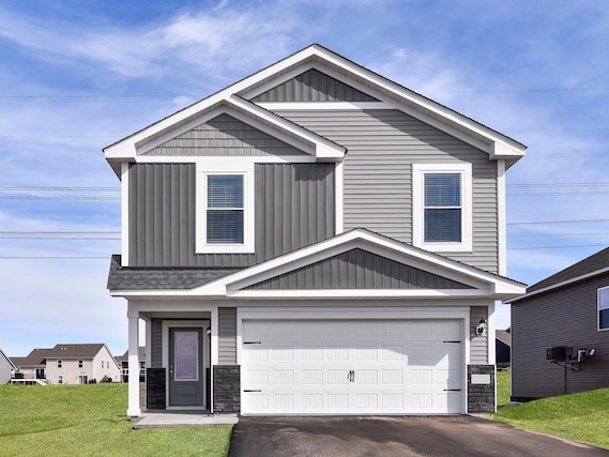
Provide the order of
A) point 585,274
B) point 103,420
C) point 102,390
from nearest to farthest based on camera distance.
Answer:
point 103,420
point 585,274
point 102,390

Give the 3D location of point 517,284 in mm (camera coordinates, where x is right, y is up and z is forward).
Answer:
(4223, -1103, 15468)

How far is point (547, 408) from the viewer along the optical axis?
1810cm

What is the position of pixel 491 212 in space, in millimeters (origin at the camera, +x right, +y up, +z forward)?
(4140, 355, 17242)

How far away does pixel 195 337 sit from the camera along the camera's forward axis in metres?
17.5

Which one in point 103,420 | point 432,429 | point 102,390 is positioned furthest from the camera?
point 102,390

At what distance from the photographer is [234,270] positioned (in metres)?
16.4

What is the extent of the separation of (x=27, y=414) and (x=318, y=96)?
13.8 metres

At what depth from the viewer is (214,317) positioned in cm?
1585

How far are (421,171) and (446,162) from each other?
630mm

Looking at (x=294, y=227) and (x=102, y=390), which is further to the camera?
(x=102, y=390)

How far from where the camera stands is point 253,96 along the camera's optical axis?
58.2 ft

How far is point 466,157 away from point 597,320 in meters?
10.2

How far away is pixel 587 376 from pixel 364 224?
12.2 metres

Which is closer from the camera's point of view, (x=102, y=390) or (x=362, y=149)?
(x=362, y=149)

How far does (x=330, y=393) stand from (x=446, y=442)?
4342mm

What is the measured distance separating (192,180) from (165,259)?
1.79 metres

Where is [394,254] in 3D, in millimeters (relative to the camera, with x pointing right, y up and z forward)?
(1799, -514, 15614)

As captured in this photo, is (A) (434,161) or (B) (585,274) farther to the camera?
(B) (585,274)

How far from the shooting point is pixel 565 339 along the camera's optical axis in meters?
27.0

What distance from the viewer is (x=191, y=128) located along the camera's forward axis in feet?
55.6

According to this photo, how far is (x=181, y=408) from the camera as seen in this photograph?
17349 millimetres

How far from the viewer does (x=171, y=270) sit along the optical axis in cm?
1632
